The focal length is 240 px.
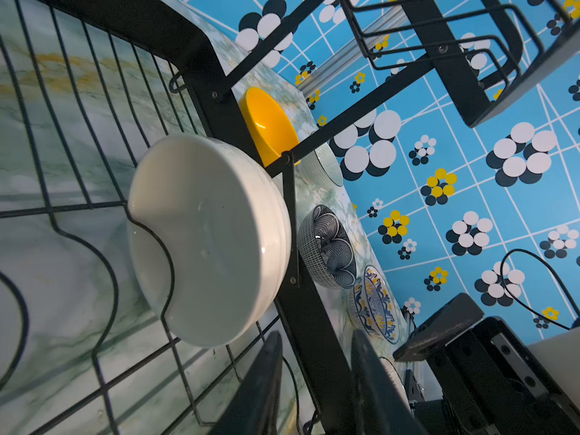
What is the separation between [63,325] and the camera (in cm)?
14.3

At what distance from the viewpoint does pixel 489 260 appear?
586 millimetres

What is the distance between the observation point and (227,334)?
0.137 meters

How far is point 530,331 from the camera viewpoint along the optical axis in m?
0.564

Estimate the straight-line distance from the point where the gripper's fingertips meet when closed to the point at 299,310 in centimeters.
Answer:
15.6

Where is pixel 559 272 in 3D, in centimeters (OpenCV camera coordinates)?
(63.2, 12.4, 52.1)

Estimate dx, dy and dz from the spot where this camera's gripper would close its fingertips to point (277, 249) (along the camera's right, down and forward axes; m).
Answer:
(-0.015, -0.030, 0.035)

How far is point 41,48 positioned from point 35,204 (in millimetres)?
114

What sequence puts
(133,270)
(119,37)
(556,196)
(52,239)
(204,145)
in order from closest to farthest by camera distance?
(204,145) → (52,239) → (133,270) → (119,37) → (556,196)

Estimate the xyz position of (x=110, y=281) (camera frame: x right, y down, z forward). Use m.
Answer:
(-0.111, 0.037, 0.166)

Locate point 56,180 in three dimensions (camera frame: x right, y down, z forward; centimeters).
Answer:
(-14.1, -2.1, 16.2)

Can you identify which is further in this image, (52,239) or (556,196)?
(556,196)

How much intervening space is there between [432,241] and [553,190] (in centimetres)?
28.3

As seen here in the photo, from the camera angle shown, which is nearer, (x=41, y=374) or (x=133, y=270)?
(x=41, y=374)

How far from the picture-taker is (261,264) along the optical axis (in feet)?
0.396

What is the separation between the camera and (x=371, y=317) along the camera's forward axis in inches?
14.49

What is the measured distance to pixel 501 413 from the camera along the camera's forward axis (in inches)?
6.69

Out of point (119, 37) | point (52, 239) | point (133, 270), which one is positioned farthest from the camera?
point (119, 37)

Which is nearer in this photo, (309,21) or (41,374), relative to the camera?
(41,374)

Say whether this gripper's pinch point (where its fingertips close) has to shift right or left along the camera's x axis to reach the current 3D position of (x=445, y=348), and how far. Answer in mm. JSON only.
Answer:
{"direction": "right", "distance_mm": 124}

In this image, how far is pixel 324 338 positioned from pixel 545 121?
69.1 cm

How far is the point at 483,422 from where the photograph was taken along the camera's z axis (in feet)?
0.567

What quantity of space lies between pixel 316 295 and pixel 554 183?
659 mm

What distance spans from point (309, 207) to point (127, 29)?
1.096 feet

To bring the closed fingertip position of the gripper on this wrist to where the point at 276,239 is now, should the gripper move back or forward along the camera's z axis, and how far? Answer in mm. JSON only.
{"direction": "forward", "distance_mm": 34}

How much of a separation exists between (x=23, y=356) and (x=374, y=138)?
0.733 meters

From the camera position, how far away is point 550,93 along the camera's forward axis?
0.490 meters
